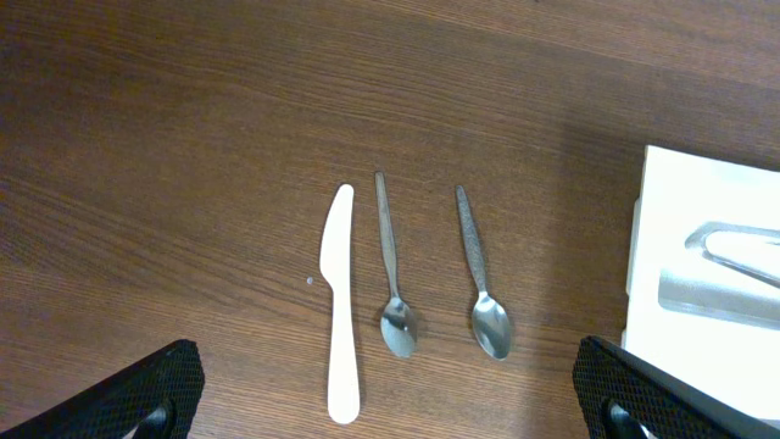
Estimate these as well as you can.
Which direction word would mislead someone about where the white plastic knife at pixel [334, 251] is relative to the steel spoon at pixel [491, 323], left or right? right
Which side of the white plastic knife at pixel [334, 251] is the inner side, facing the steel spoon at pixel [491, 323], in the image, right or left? right
